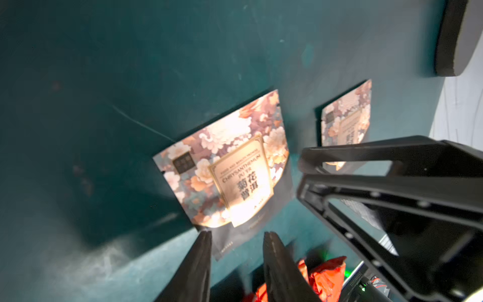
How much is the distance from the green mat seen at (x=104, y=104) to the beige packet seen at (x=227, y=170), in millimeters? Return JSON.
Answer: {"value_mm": 65}
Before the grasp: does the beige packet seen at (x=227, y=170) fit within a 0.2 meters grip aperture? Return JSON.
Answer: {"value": true}
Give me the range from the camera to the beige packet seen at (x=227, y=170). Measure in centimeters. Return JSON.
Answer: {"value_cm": 10.3}
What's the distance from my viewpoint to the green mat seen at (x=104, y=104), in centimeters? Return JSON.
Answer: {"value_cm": 6.6}
